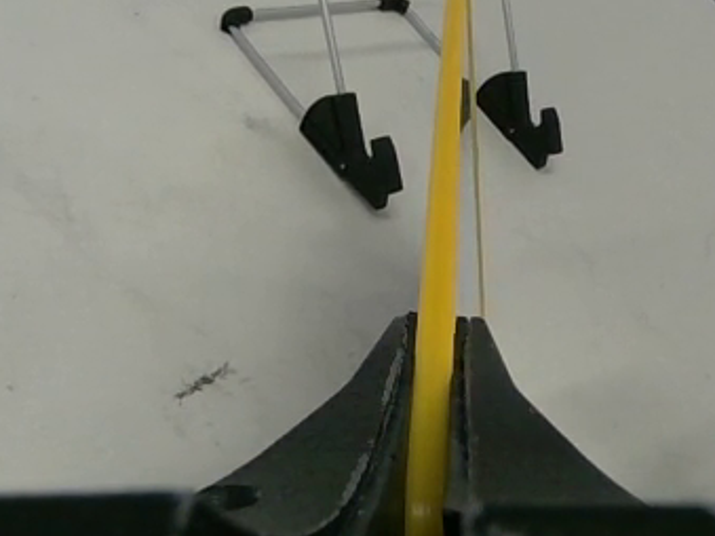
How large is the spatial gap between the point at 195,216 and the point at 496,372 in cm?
32.7

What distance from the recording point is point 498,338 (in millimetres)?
442

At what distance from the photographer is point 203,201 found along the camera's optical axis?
430 mm

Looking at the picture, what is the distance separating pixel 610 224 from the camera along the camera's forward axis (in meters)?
0.543

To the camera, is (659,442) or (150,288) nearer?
(150,288)

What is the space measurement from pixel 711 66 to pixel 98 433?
0.669 metres

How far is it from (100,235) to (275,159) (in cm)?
11.0

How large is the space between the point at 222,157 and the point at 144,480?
18.6 centimetres

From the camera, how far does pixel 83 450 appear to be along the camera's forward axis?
0.332 m

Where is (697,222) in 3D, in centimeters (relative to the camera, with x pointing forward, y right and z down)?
(58.3, 25.0, -3.3)

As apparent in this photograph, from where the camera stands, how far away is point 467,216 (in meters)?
0.494

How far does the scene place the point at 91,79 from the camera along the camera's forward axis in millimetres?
455

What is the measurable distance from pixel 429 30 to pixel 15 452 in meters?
0.414

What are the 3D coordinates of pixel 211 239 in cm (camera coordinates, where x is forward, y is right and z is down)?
(41.6, -6.9, -1.4)

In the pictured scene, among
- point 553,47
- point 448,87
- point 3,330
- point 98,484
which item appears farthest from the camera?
point 553,47

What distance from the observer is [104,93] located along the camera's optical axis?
0.452 meters

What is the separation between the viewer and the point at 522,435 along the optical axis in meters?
0.090

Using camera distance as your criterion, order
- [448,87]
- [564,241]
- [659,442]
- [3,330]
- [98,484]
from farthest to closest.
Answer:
[564,241] > [659,442] > [3,330] > [98,484] > [448,87]

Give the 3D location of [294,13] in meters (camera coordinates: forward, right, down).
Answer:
(0.556, -0.041, -0.169)

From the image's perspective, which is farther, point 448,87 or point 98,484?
point 98,484

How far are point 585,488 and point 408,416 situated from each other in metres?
0.029

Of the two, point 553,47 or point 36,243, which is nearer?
point 36,243

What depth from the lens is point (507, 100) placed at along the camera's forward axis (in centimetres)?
55.2
